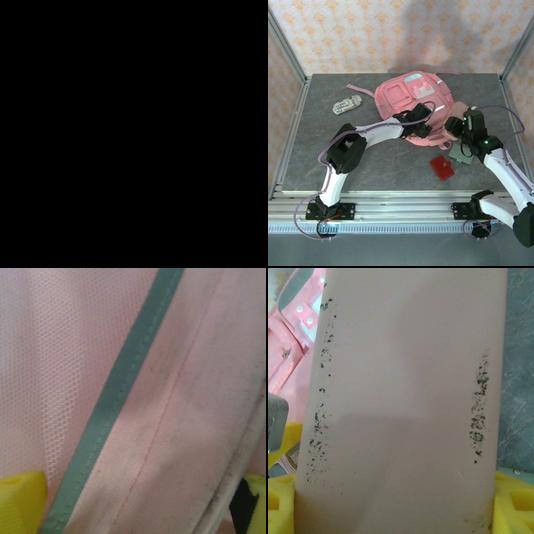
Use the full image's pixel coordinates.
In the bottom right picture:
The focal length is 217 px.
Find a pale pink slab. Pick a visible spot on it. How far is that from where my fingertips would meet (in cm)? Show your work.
Where the fingertips would meet: at (394, 480), depth ≈ 9.3 cm
Pale pink slab: at (402, 406), depth ≈ 6.8 cm
Forward = object depth − fingertip depth = 6.8 − 9.3 = -2.5 cm
Right of the fingertips ≈ 0.2 cm
Down from the fingertips ≈ -3.3 cm
Straight-line distance = √(forward² + right² + down²) = √((-2.5)² + 0.2² + (-3.3)²) = 4.1 cm
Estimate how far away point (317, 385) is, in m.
0.072
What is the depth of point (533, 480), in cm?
19.5
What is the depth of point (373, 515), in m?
0.065
